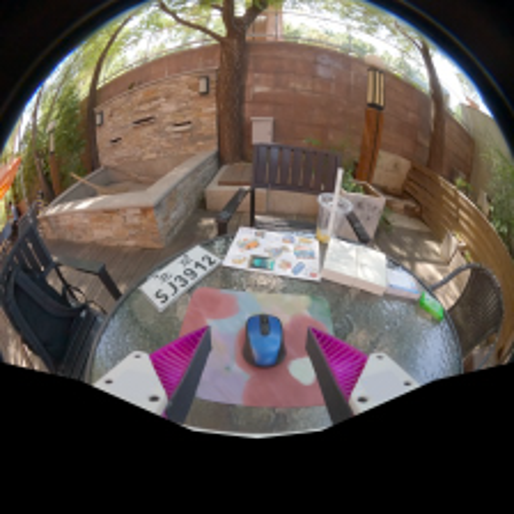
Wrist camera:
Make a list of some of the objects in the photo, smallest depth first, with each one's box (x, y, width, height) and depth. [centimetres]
- colorful mouse pad: [181, 287, 152, 119], 25.0 cm
- blue computer mouse: [243, 314, 42, 53], 26.0 cm
- white book: [386, 268, 34, 33], 37.0 cm
- white license plate: [140, 246, 80, 66], 38.5 cm
- white book: [321, 239, 67, 57], 39.7 cm
- sticker sheet: [223, 227, 96, 55], 46.5 cm
- clear plastic cup: [317, 193, 36, 50], 47.3 cm
- black metal chair: [216, 145, 156, 98], 98.3 cm

